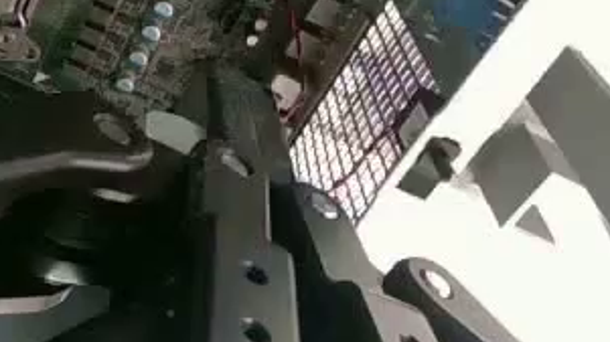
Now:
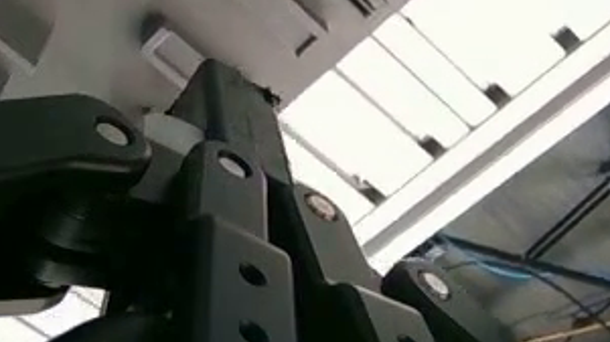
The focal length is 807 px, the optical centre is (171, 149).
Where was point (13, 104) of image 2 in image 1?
on the gripper
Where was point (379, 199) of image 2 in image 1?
out of view
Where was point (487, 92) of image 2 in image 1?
out of view
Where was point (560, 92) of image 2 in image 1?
out of view
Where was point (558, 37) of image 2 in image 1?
out of view
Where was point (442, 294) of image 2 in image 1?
on the gripper
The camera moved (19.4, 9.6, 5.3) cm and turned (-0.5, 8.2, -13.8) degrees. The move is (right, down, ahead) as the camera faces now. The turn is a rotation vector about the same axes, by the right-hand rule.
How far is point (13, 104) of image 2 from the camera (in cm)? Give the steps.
In image 1: it moves with the camera, so can't triangulate
Depth by eye ≈ 11.1 cm
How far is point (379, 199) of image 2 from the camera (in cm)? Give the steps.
In image 1: out of view, so can't triangulate
Depth by eye ≈ 42.4 cm
